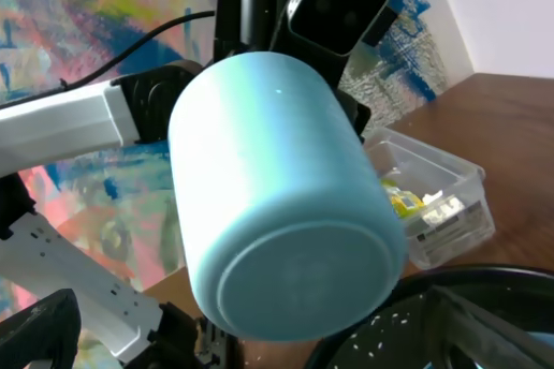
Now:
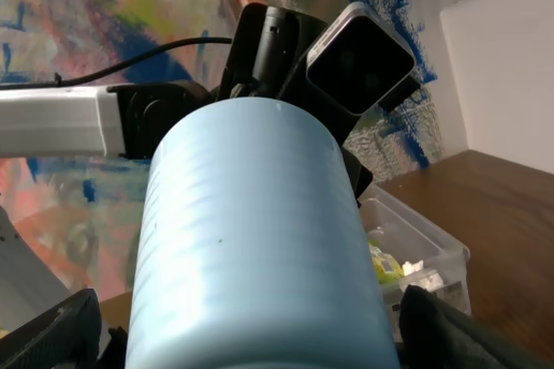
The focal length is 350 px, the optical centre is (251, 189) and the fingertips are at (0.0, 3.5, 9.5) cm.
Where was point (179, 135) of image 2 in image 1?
[188, 96]
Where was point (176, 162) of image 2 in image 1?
[191, 115]
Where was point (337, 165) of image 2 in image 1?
[327, 92]
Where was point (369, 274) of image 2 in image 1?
[368, 165]
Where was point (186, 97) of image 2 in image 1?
[183, 75]
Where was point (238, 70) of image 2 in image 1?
[227, 39]
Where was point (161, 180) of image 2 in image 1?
[181, 134]
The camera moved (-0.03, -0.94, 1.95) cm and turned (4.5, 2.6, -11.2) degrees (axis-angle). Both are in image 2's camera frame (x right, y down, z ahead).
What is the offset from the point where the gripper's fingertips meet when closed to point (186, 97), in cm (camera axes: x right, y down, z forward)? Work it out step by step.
In image 1: (183, 75)
Lens distortion: small
With the camera's turn undone = (183, 75) rotated by (-4.5, -2.6, 11.2) degrees = (189, 91)
Parallax in y = 91 − 97 = -6 px, too small to triangulate
Depth by eye ≈ 25.2 cm
Right of the camera = (x − centre x) × depth / focal length = (186 − 251) × 25.2 / 350 = -4.7 cm
Down from the camera = (y − centre y) × depth / focal length = (97 − 189) × 25.2 / 350 = -6.6 cm
Offset = (right, down, depth) − fingertips = (-4.7, -6.6, 25.2) − (0.0, 3.5, 9.5) = (-4.7, -10.1, 15.7) cm
If I closed now, would that point be between the fingertips? no
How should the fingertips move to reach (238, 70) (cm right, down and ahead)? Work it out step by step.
In image 1: (227, 39)
Lens distortion: small
With the camera's turn undone = (227, 39) rotated by (-4.5, -2.6, 11.2) degrees = (238, 67)
Parallax in y = 67 − 70 = -3 px, too small to triangulate
Depth by eye ≈ 25.4 cm
Right of the camera = (x − centre x) × depth / focal length = (238 − 251) × 25.4 / 350 = -0.9 cm
Down from the camera = (y − centre y) × depth / focal length = (70 − 189) × 25.4 / 350 = -8.6 cm
Offset = (right, down, depth) − fingertips = (-0.9, -8.6, 25.4) − (0.0, 3.5, 9.5) = (-0.9, -12.1, 15.9) cm
If I closed now, would that point be between the fingertips? no
